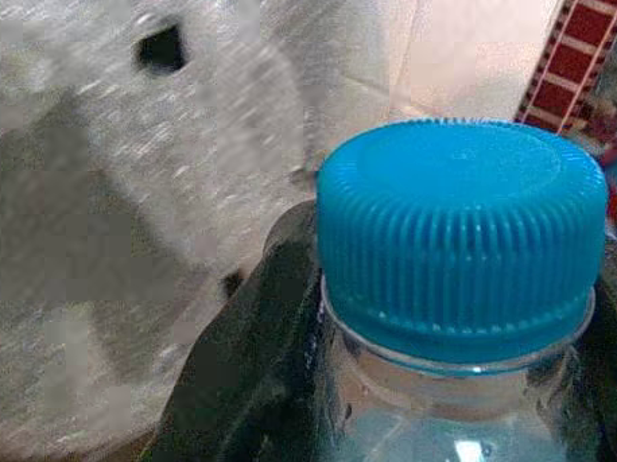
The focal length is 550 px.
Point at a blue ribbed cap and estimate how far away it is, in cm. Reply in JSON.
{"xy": [462, 226], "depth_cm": 5.5}
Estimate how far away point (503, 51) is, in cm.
63.4
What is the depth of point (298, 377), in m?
0.061
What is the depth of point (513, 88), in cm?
64.5
